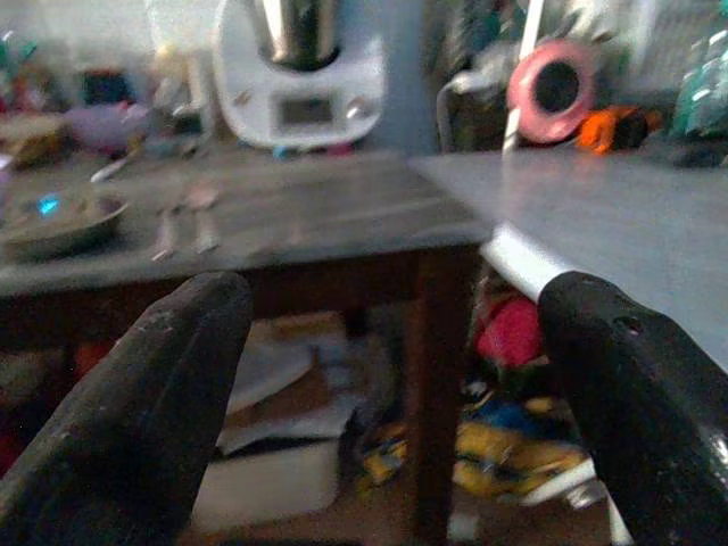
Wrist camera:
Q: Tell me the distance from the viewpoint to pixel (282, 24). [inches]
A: 29.8 in
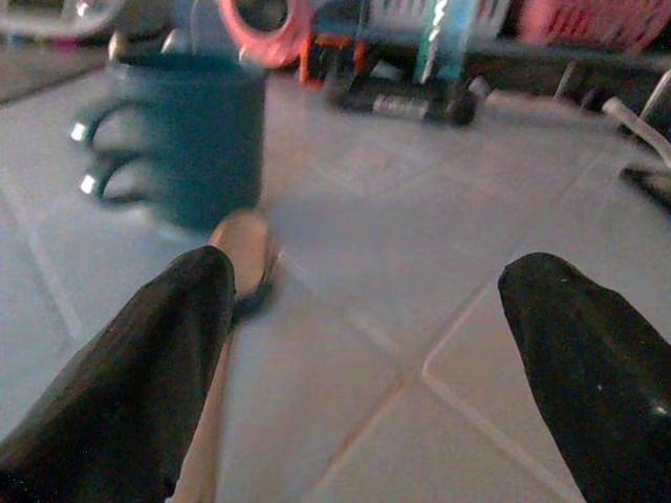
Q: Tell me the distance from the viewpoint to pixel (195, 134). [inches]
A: 7.9 in
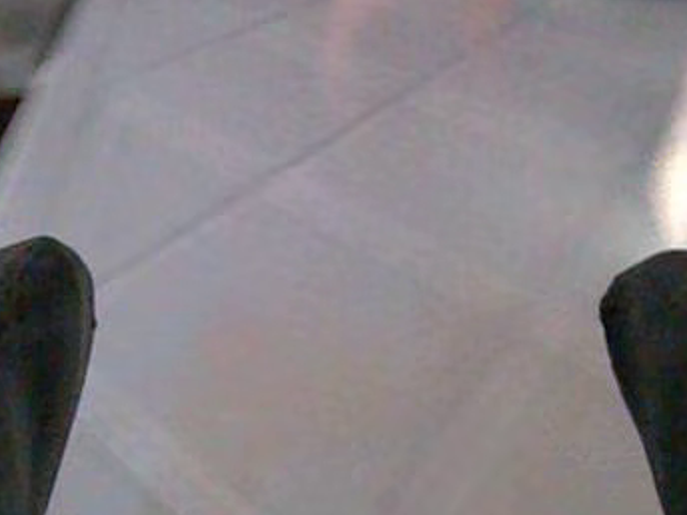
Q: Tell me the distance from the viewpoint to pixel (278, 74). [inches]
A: 14.2 in
